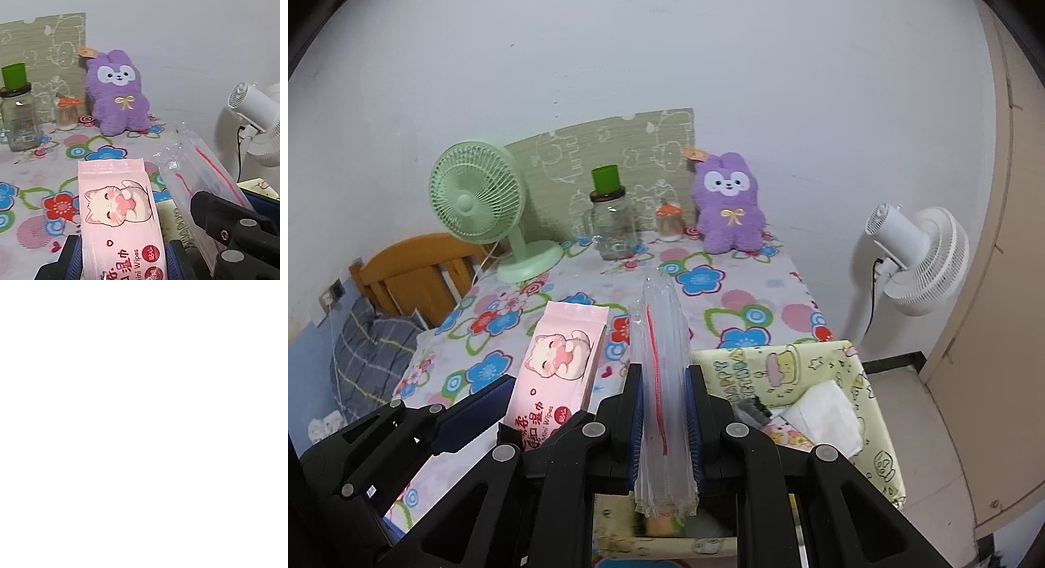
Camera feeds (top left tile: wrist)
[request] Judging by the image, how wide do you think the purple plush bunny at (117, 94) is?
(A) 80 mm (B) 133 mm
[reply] (B)
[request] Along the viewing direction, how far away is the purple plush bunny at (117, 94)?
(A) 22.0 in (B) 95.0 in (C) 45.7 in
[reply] (A)
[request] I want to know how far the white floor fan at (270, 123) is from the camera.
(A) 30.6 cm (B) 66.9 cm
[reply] (B)
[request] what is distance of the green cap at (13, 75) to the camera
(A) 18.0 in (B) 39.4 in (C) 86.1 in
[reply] (A)
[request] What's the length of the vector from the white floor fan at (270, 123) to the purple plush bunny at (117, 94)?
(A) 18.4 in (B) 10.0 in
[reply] (A)
